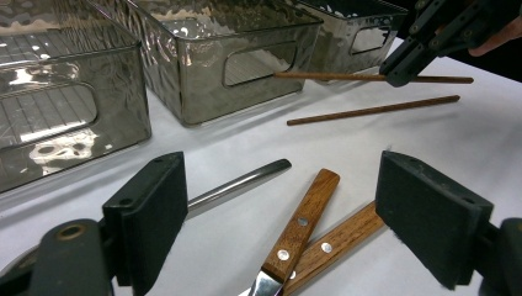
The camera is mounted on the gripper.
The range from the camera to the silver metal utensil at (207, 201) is 0.176 m.
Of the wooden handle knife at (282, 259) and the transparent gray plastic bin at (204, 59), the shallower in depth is the wooden handle knife.
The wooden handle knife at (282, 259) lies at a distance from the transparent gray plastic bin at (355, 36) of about 0.274 m.
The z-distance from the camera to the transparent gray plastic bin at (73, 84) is 0.149 m.
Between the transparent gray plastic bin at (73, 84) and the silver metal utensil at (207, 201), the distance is 0.103 m.
